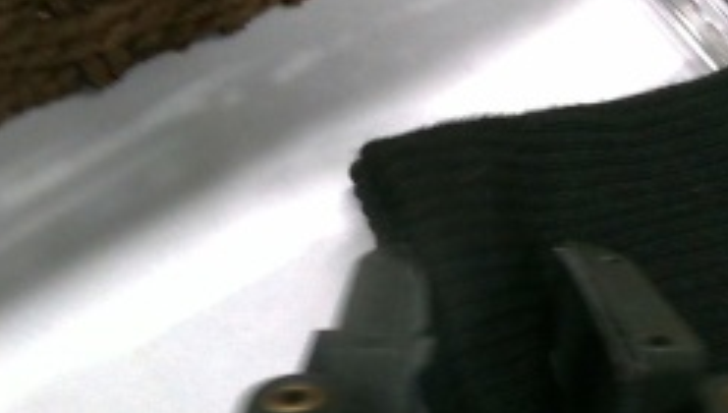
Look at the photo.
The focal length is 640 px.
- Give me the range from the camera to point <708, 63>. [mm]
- Approximately 139 mm
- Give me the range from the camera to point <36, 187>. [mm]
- Approximately 117 mm
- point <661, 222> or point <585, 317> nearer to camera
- Point <585, 317>
